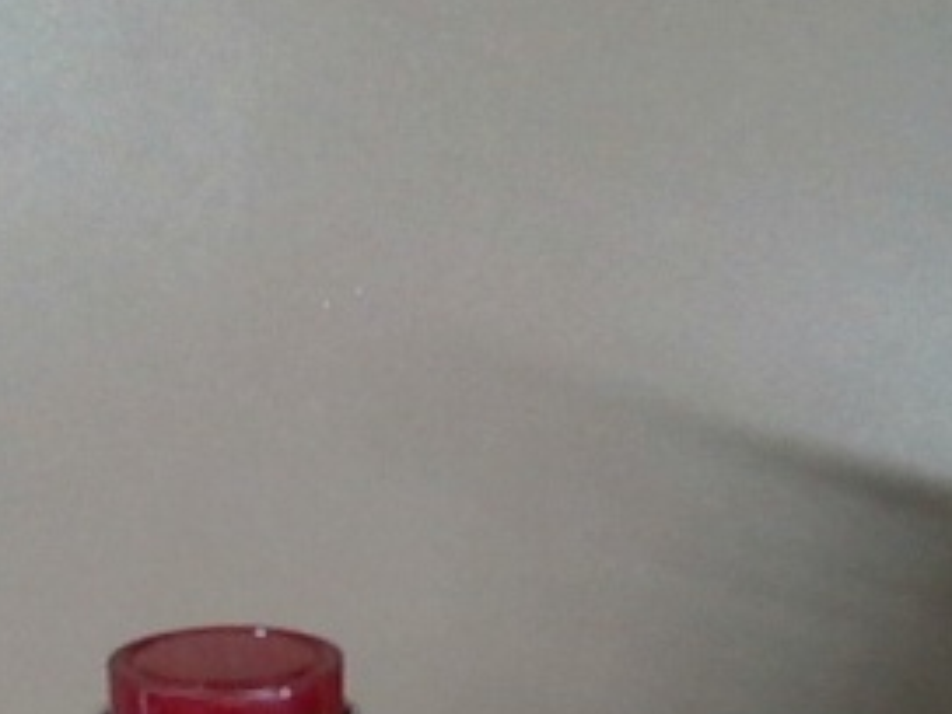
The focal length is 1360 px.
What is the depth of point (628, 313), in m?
0.385
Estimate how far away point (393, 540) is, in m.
0.403
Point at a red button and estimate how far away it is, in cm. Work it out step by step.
Location: (239, 691)
Edges: (110, 693), (341, 693)
Size in pixels = 341 - 110 = 231 px
Actual size: about 2.2 cm
Distance from the camera = focal length * actual size / size in pixels = 1360 * 2.2 / 231 = 13.0 cm
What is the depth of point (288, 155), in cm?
37.8
